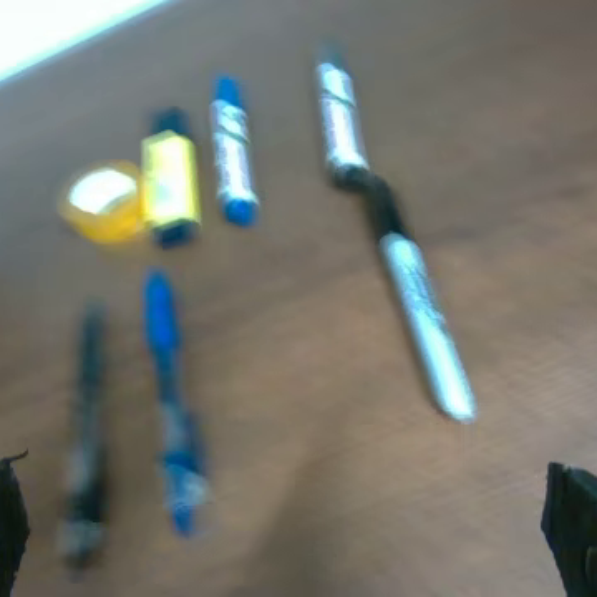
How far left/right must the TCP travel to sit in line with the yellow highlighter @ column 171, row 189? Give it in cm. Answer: left 7.2
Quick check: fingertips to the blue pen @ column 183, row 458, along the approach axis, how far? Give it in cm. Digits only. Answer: 10.2
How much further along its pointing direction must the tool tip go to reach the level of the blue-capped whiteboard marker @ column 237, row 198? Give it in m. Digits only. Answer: 0.222
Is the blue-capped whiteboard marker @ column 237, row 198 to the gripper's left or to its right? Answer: left
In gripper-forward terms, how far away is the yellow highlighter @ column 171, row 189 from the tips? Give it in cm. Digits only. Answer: 24.3
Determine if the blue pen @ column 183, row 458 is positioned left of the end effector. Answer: yes
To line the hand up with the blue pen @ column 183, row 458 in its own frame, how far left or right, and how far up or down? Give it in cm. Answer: left 4.5, down 8.2
